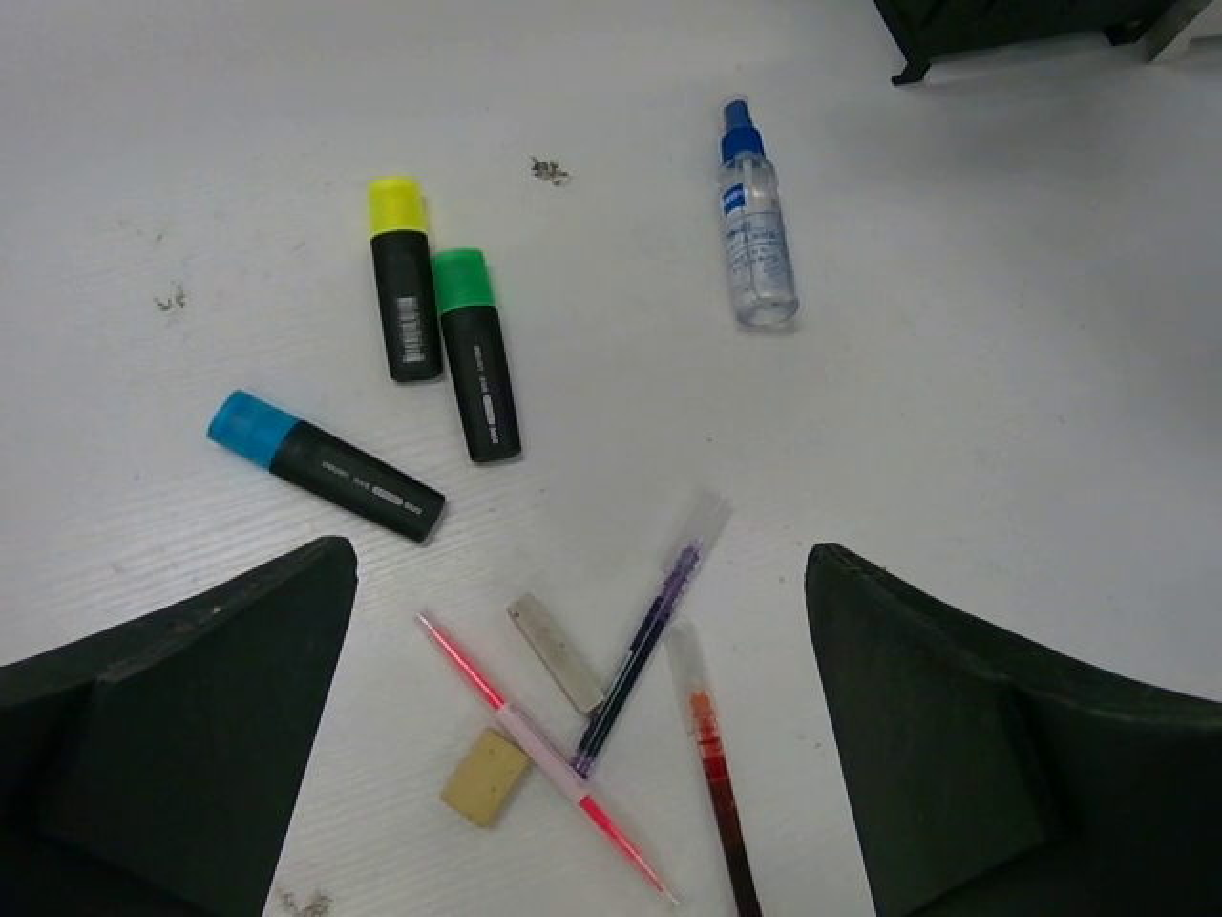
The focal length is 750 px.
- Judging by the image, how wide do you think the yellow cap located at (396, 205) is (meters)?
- 0.025 metres
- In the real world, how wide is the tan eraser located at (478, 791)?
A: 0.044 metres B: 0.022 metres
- B
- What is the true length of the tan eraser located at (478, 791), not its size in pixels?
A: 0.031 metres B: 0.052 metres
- A
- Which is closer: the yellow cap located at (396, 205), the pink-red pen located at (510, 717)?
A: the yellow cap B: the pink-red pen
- B
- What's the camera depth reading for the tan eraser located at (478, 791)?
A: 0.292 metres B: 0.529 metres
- A
